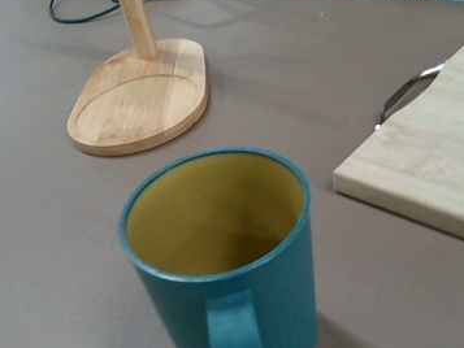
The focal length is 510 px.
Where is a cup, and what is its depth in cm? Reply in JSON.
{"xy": [216, 227], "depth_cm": 27.2}
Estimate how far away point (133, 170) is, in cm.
42.3
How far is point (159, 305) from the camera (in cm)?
21.6
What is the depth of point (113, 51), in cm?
62.5
